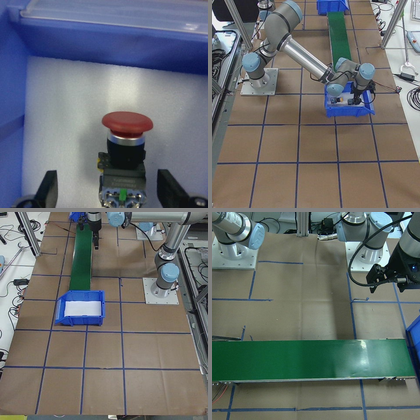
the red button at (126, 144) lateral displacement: 14 millimeters to the right
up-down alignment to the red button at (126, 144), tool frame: 30 millimeters up
